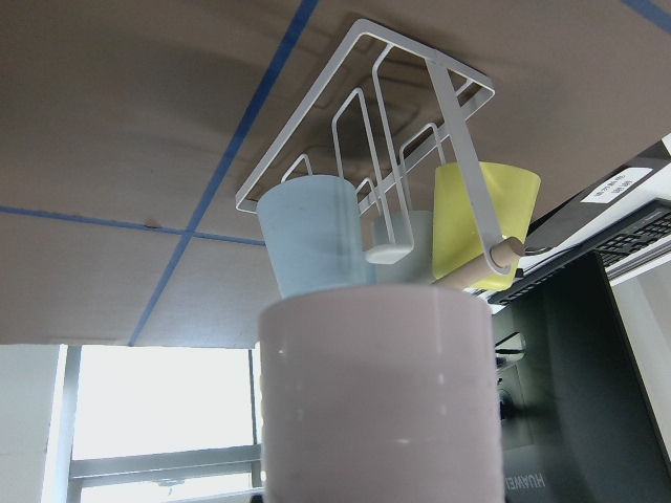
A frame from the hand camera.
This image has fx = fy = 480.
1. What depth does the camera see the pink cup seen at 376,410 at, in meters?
Around 0.112 m.
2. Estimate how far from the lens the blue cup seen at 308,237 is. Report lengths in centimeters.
The blue cup seen at 308,237 sits about 31.9 cm away.
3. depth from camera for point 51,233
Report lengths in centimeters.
It's about 49.7 cm away.
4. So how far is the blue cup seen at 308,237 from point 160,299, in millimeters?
The distance is about 430 mm.
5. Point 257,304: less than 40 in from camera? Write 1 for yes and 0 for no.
1
